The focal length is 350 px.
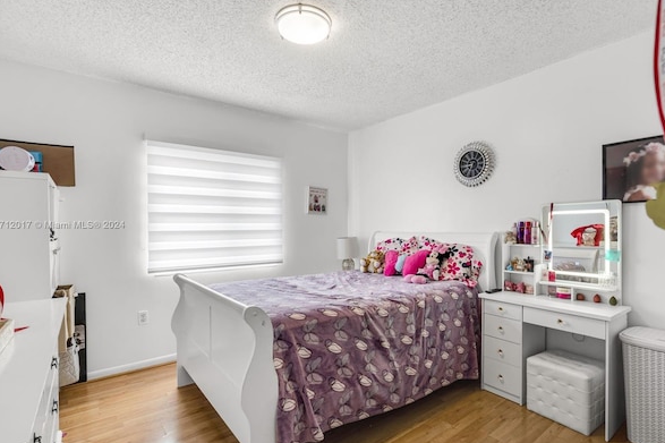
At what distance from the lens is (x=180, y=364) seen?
275 centimetres

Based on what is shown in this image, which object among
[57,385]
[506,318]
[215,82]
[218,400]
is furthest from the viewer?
[215,82]

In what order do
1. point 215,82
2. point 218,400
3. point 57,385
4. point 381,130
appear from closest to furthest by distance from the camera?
point 57,385 → point 218,400 → point 215,82 → point 381,130

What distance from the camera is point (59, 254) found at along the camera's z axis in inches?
110

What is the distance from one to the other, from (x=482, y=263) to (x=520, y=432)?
51.3 inches

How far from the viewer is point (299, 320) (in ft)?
6.12

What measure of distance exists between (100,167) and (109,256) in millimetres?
766

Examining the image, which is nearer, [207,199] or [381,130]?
[207,199]

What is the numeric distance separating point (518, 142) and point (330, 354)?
234cm

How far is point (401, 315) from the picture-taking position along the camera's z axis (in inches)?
89.7

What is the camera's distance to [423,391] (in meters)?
2.34

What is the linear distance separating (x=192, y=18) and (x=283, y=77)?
940 mm

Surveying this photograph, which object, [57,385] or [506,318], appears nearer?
[57,385]

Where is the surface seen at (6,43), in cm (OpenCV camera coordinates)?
(-222, -121, 245)

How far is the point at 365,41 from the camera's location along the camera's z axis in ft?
7.73

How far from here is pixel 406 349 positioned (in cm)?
226

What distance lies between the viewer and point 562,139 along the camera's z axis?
104 inches

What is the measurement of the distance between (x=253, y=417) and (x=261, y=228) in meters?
2.44

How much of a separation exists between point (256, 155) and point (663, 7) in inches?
136

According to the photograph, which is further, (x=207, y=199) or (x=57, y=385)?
(x=207, y=199)

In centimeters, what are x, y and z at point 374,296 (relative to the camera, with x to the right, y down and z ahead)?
(29, 52, 239)

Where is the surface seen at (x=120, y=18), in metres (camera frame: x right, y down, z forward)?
(-1.26, -1.20, 2.12)

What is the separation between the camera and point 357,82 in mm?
3053
